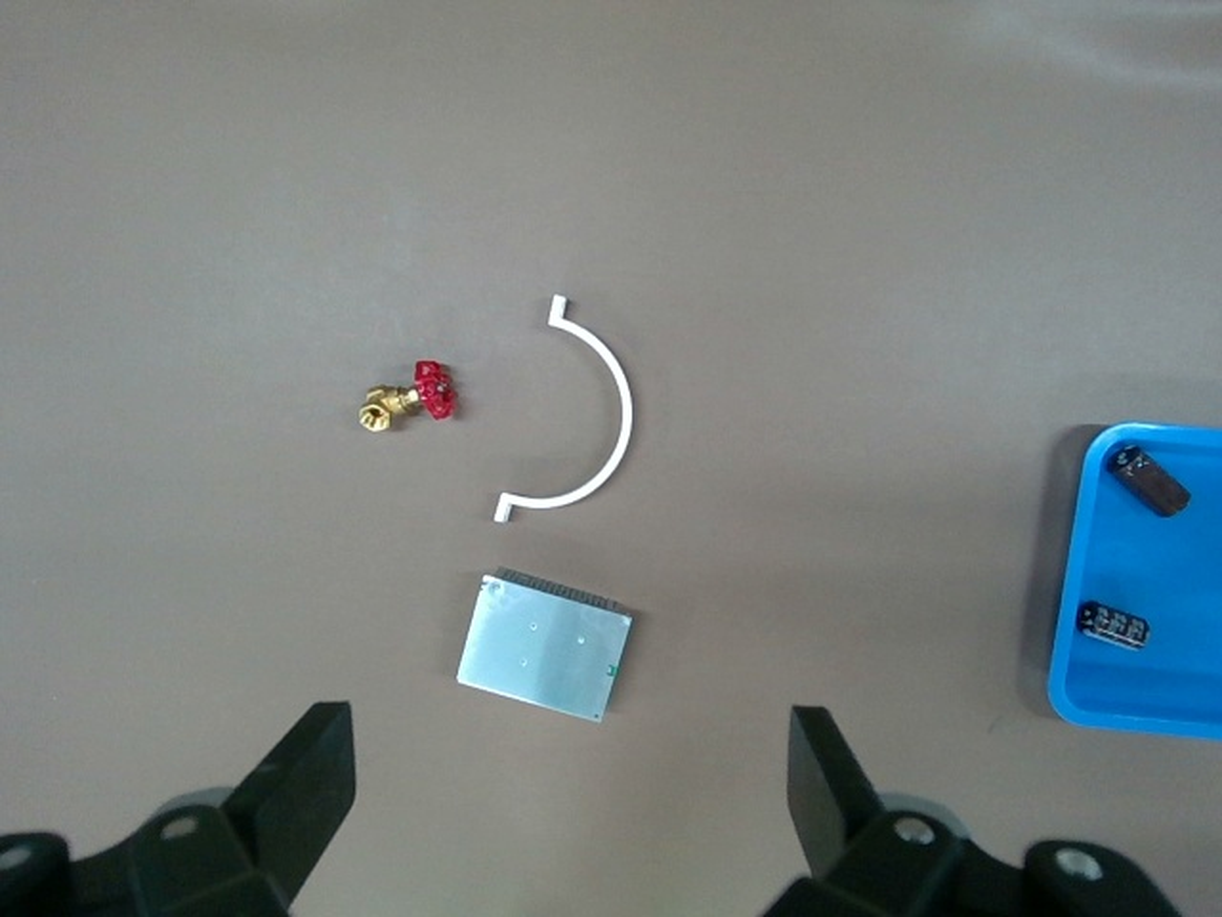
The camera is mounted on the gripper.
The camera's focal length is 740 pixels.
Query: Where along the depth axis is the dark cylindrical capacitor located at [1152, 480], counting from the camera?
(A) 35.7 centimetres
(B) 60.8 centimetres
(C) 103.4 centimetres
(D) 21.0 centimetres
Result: (B) 60.8 centimetres
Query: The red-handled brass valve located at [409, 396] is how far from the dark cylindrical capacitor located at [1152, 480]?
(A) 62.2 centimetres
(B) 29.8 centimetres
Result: (A) 62.2 centimetres
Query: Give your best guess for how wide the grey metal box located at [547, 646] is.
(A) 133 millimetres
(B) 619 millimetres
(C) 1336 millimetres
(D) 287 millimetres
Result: (A) 133 millimetres
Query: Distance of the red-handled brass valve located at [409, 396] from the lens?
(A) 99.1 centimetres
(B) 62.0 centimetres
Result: (B) 62.0 centimetres
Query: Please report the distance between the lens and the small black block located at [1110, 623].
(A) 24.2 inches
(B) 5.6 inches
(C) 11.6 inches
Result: (A) 24.2 inches
